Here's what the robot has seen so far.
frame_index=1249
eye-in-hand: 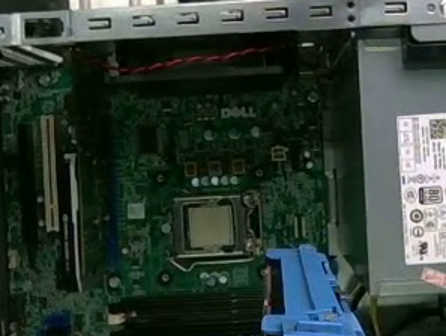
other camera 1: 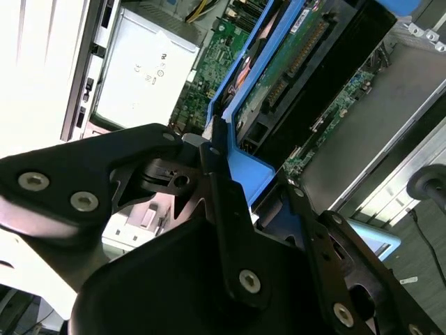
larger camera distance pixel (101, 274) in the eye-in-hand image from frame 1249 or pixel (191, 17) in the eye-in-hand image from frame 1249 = pixel (101, 274) in the eye-in-hand image from frame 1249
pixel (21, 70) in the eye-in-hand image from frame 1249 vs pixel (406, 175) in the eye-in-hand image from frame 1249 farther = pixel (21, 70) in the eye-in-hand image from frame 1249
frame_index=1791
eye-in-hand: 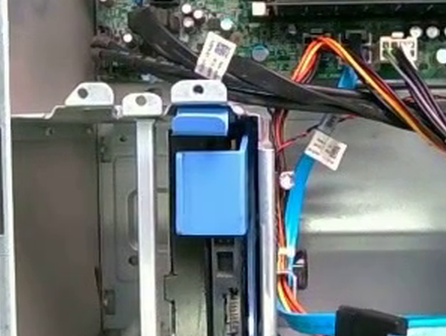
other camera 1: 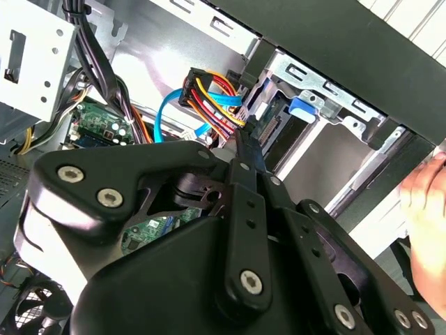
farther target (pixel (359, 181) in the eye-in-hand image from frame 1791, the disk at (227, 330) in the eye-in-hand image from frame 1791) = pixel (359, 181) in the eye-in-hand image from frame 1791
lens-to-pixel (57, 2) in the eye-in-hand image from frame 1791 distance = 27 centimeters
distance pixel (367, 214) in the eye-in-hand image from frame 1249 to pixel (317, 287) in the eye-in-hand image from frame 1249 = 13 centimeters
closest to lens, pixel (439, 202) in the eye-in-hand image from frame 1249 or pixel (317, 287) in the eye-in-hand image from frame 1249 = pixel (317, 287) in the eye-in-hand image from frame 1249
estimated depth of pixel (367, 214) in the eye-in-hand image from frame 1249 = 30 centimeters
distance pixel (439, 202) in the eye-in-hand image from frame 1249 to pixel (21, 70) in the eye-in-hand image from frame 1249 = 32 centimeters
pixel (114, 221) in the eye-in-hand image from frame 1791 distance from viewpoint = 35 centimeters
